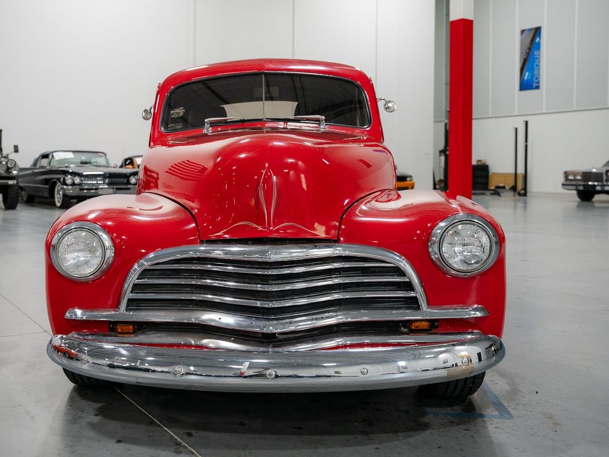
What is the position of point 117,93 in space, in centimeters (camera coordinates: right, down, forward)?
(-471, -339, 1524)

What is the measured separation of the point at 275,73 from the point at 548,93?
19.1 metres

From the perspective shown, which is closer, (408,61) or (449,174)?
(449,174)

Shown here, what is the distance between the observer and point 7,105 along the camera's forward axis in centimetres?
1423

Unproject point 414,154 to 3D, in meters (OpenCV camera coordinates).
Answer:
(3.33, -2.24, 18.48)

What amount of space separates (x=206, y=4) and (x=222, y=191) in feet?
49.2

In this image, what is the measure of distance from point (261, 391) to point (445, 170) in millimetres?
16897

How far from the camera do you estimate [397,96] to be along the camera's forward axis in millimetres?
18137

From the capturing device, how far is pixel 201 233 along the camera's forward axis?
2.18 meters

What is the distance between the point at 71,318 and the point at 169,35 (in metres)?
14.7

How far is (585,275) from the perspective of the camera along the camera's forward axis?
502 cm

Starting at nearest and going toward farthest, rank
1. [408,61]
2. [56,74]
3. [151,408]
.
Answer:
[151,408] → [56,74] → [408,61]

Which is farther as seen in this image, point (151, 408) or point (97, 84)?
point (97, 84)

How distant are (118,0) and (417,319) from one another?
15088 millimetres

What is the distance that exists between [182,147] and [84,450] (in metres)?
1.34

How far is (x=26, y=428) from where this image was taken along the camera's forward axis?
2.14 meters

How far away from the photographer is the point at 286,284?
6.60ft

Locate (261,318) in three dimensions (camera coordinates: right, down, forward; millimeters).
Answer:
(-142, 296, 2009)

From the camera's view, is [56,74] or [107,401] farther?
[56,74]

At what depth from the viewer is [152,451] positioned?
1.96 metres

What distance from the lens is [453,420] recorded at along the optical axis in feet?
7.29

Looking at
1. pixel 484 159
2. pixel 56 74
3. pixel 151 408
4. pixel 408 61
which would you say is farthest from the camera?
pixel 484 159

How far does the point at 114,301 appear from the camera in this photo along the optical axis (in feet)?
6.87
